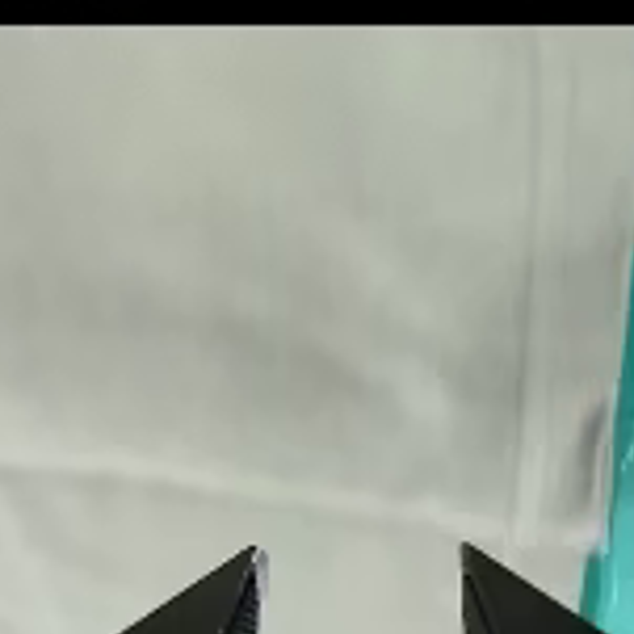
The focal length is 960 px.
Q1. Verify: pixel (52, 384) has smaller depth from the camera than pixel (300, 165).
A1. no

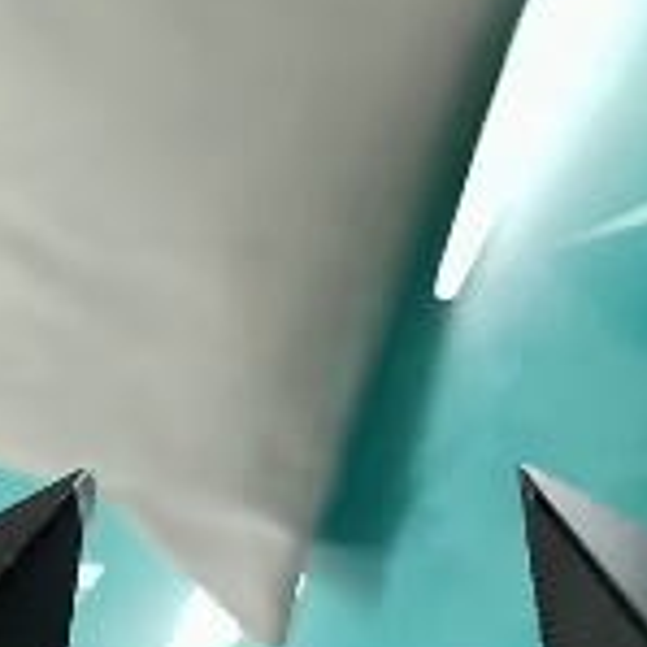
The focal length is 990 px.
Q2. Verify: pixel (623, 536) has smaller depth from the camera than pixel (306, 514).
A2. yes

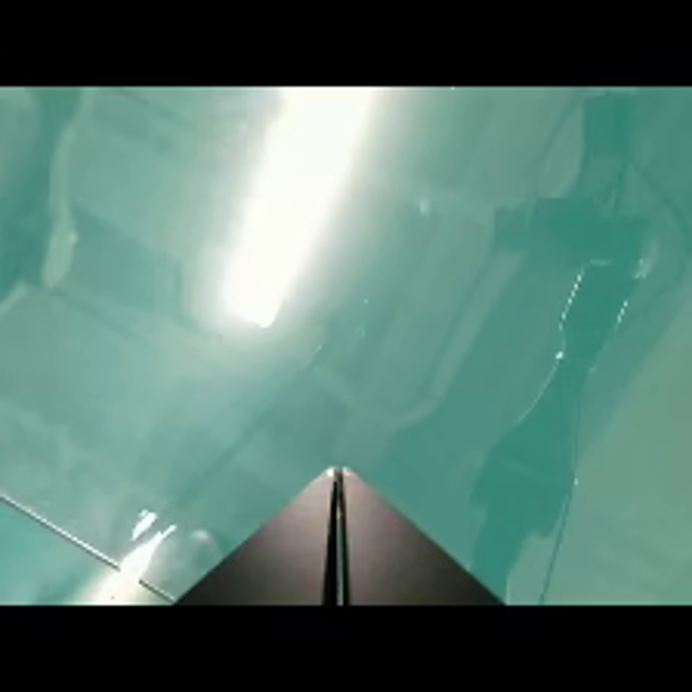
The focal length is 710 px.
Q3. Verify: pixel (75, 313) has smaller depth from the camera than pixel (641, 335).
A3. no

